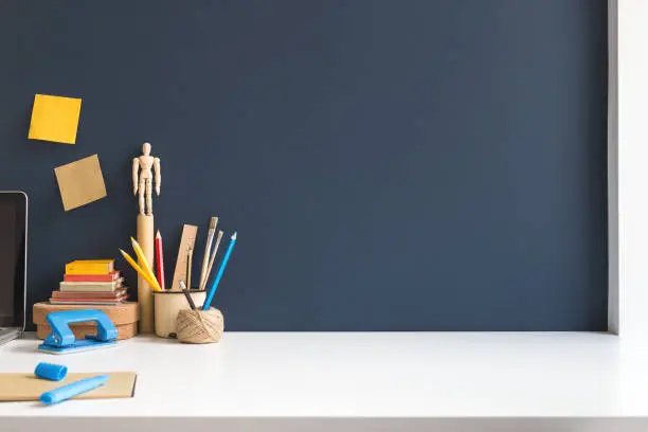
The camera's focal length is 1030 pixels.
How long is the blue hole punch at (67, 336), measured along its longest visible side?
Answer:
A ruler laid along the blue hole punch at (67, 336) would read about 0.11 m.
